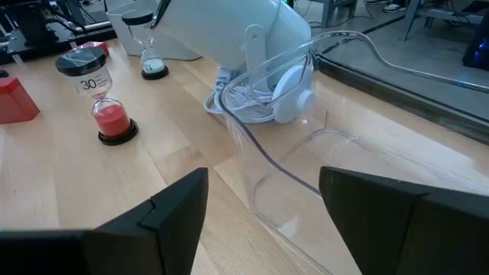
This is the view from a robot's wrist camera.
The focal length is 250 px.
Query: Quick one: the red-sand hourglass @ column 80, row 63 relative to the gripper fingertips, in centimetres, axes x forward, y right, z up?
Result: (12.7, -16.6, 8.8)
